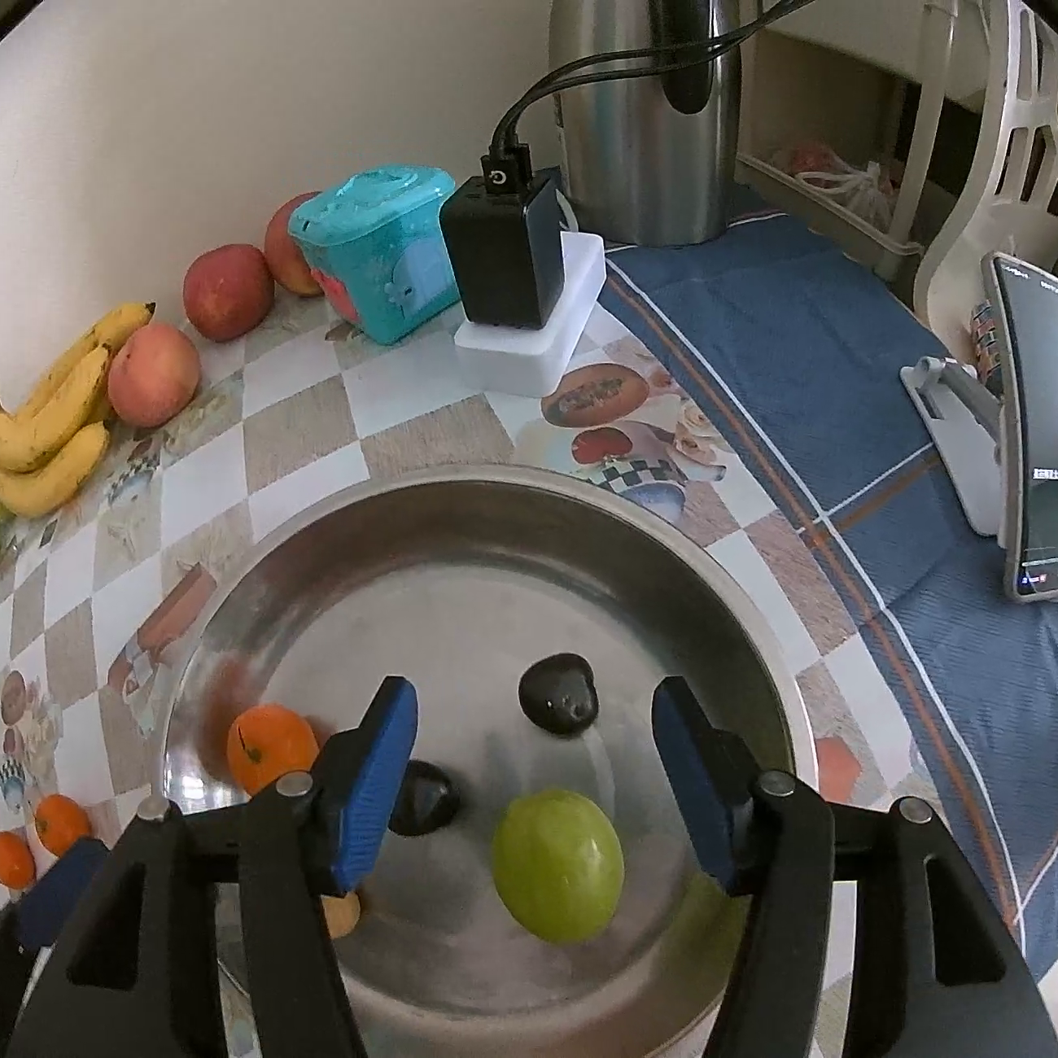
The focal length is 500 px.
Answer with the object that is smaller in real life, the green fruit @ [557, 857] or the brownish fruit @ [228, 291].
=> green fruit
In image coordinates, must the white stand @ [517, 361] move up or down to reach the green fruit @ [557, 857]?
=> down
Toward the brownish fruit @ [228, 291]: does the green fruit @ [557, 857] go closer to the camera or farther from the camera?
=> farther
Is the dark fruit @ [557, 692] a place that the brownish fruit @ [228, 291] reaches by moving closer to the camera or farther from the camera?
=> closer
